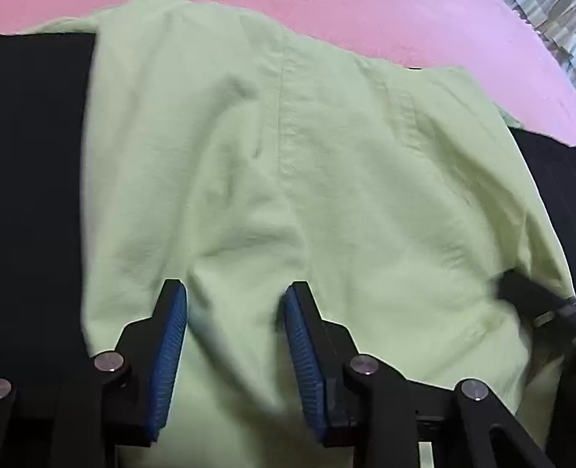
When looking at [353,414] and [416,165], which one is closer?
[353,414]

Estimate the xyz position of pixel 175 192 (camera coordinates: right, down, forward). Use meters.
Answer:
(-0.035, -0.013, 0.114)

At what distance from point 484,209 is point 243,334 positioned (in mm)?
142

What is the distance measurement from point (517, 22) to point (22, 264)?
83.2cm

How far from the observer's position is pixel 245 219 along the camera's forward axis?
0.395ft

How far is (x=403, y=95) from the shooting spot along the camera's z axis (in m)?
0.191

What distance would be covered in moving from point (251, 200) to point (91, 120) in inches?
2.51

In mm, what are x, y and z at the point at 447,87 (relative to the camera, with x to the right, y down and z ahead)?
(109, -92, 218)

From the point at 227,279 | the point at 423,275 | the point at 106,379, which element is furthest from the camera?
the point at 423,275

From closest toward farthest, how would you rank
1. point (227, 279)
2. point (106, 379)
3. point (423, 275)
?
point (106, 379) < point (227, 279) < point (423, 275)

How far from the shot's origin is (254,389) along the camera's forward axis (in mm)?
96

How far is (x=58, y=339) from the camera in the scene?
0.085 meters

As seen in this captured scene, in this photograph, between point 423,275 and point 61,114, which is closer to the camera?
point 61,114

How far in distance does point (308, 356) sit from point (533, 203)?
16.7cm

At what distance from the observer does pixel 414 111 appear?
0.186 m

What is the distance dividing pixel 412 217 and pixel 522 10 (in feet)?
4.470

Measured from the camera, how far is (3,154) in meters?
0.100

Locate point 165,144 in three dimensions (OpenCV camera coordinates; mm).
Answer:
(-40, -29, 116)

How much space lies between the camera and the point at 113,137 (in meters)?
0.113

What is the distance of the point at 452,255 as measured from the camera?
15.9 cm

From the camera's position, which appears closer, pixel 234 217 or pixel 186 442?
pixel 186 442

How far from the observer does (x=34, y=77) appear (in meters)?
0.116
